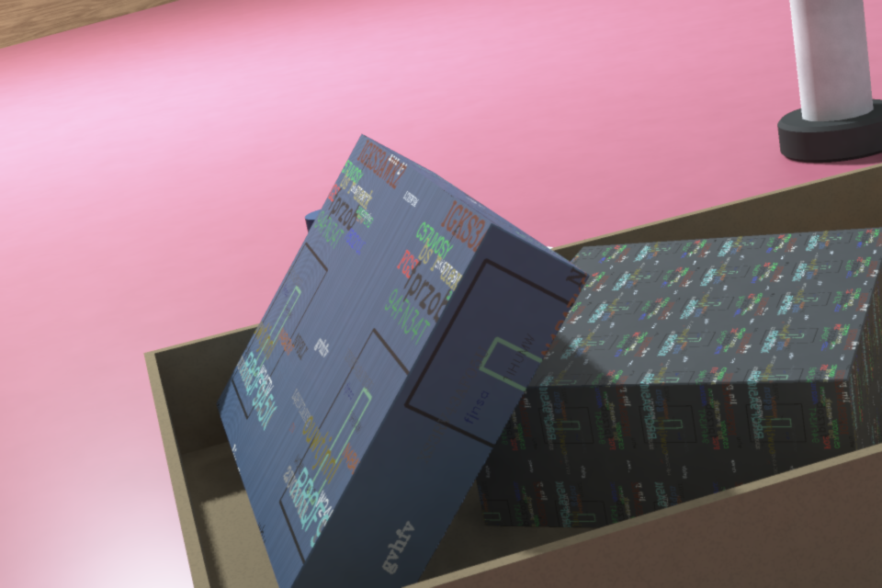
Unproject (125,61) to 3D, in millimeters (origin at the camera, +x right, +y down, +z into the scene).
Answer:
(-747, -551, 3350)

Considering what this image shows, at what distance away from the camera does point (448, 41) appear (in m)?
2.624

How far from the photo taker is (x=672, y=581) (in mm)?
584

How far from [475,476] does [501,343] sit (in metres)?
0.064

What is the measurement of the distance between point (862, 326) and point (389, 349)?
9.41 inches

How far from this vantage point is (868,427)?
70.7 centimetres

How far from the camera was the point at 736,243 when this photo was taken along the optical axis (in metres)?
0.875

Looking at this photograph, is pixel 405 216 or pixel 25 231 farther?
pixel 25 231

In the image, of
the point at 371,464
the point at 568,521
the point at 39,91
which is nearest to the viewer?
the point at 371,464

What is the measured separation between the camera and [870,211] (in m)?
1.017

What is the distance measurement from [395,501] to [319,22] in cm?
283.8

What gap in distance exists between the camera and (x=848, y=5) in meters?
1.304

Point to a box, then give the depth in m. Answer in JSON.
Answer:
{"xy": [695, 377], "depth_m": 0.686}

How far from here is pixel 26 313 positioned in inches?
53.02

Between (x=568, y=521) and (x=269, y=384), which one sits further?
(x=269, y=384)

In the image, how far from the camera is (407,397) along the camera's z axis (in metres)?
0.634

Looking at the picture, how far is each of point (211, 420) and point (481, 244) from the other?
36.2 centimetres

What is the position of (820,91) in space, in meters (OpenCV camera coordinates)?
(0.357, -0.191, 1.331)
